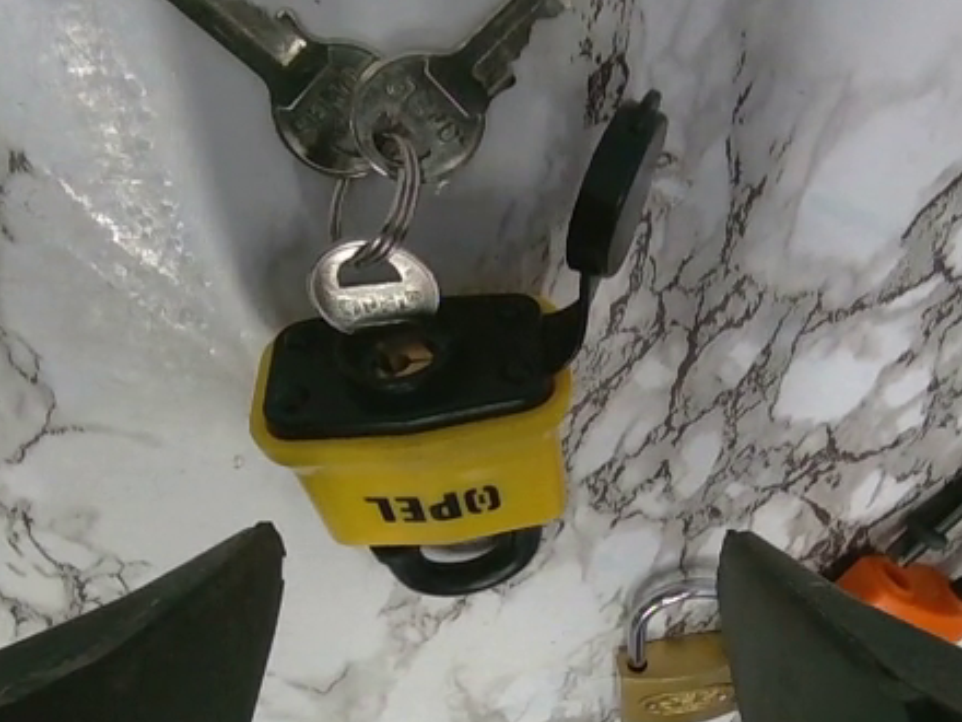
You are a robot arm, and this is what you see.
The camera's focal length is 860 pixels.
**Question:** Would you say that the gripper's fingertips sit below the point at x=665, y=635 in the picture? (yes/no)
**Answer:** no

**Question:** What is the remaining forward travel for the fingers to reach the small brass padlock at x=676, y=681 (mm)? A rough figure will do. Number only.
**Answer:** 18

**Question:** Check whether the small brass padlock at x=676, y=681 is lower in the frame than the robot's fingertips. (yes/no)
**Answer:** yes

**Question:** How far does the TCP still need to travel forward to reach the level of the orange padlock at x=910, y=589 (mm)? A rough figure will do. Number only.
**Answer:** 26

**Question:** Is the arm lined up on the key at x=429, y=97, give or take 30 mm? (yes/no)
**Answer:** no

